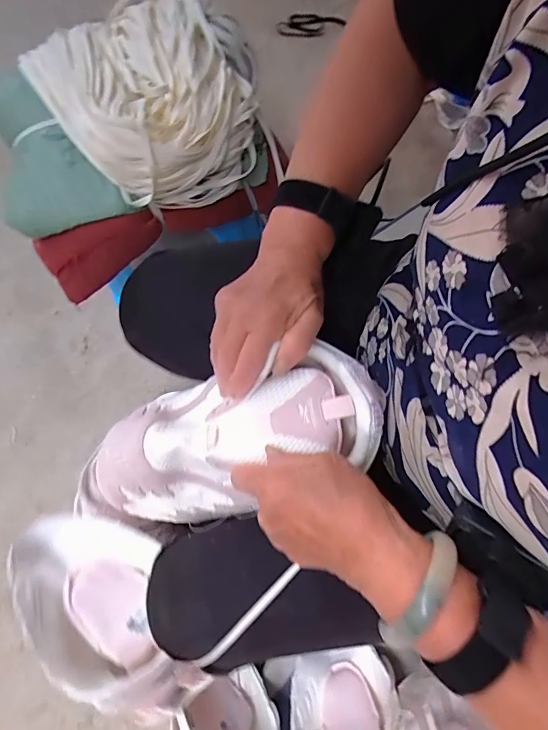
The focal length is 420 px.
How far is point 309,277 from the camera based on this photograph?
1.045 feet

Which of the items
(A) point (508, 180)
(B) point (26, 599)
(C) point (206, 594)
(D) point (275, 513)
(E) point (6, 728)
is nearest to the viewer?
(A) point (508, 180)

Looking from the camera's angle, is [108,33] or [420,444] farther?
[108,33]

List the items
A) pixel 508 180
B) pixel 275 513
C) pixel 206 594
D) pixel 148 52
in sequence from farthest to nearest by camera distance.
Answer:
1. pixel 148 52
2. pixel 206 594
3. pixel 275 513
4. pixel 508 180

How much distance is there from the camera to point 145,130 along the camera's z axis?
457 millimetres

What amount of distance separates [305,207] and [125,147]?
10.21 inches

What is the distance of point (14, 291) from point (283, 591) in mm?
865

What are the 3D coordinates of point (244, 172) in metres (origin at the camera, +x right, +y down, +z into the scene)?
(-0.039, -0.253, 0.550)

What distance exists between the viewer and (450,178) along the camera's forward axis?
26.7 centimetres

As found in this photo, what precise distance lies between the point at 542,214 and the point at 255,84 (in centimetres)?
62.9

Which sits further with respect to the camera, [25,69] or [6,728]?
[6,728]

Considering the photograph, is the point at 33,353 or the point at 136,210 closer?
the point at 136,210

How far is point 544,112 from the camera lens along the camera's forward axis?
0.661ft

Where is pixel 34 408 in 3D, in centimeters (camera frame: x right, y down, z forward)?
(-46.0, 8.5, 80.9)

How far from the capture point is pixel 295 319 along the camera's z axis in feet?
1.01

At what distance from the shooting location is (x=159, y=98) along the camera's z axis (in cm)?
47.2

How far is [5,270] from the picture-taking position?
0.87 meters

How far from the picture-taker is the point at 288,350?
31.3cm

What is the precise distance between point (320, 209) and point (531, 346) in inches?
7.07

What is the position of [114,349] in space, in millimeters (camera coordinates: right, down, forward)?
(-316, -30, 831)

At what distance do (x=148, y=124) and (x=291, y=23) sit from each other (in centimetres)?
83.8

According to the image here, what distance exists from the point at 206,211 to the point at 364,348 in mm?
316

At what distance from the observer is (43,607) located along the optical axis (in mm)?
437
